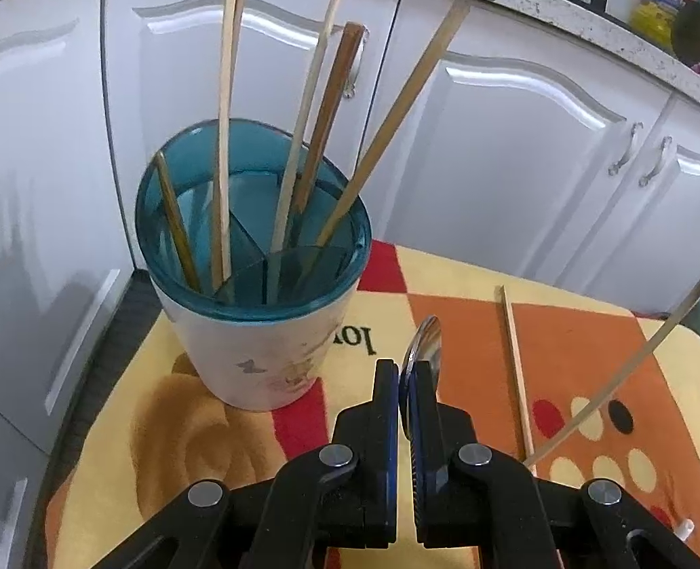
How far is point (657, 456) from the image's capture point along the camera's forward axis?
0.266 metres

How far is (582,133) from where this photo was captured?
0.540 metres

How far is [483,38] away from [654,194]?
0.428m

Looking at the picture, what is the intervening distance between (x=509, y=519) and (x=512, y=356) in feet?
0.933

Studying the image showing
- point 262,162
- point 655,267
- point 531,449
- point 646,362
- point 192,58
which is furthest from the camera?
point 655,267

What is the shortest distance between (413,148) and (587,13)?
1.082ft

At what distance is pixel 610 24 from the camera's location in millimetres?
389

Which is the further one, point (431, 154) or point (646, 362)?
point (431, 154)

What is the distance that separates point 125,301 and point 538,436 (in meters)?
0.877

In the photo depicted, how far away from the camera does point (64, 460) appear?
0.588 metres

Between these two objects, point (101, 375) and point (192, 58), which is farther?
point (101, 375)

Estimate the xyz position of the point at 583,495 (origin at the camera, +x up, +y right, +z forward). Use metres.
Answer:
(-0.041, 0.043, 0.063)

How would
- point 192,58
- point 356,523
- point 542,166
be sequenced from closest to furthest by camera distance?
point 356,523
point 192,58
point 542,166

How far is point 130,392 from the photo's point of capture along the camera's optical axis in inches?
9.81

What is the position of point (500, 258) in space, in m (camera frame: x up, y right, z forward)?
(0.049, 0.283, 0.753)

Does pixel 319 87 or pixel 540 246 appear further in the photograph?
pixel 540 246

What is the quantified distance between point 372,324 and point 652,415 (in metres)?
0.274

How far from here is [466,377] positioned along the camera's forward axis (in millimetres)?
304

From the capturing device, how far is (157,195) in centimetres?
19.4

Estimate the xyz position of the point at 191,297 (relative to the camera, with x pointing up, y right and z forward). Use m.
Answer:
(-0.005, -0.067, 0.168)

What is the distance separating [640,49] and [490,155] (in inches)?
11.48

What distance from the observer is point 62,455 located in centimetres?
59.2

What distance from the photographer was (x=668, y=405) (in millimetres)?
305
